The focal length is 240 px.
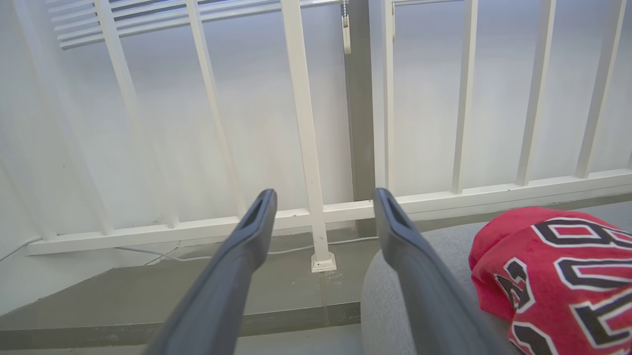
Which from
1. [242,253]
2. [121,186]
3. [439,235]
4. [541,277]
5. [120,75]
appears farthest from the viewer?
[121,186]

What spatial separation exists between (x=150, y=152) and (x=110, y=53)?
229 mm

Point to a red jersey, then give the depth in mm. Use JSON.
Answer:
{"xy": [558, 276], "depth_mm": 134}

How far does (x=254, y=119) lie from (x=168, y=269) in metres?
0.57

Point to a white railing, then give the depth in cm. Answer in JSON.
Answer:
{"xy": [305, 147], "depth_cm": 58.6}

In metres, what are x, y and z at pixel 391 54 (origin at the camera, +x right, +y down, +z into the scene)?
(0.165, -0.263, 0.518)

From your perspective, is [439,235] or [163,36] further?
[163,36]

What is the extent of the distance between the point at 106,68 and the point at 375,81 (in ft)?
2.64

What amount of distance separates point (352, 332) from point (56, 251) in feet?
2.84

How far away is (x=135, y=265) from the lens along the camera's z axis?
83.4 centimetres

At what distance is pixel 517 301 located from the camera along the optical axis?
0.16 meters

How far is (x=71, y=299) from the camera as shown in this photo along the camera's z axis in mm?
698

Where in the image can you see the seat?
(395,296)

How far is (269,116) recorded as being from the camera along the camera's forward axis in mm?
786

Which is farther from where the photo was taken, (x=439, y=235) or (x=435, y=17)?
(x=435, y=17)

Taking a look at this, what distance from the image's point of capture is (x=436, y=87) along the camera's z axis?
0.74 metres

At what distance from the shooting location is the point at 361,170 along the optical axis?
2.679 ft

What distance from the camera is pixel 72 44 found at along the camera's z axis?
0.59 meters

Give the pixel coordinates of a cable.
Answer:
[163, 254]

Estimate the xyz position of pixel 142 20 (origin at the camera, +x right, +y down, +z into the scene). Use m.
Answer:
(-0.402, -0.365, 0.545)

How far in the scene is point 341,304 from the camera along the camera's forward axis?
583 mm
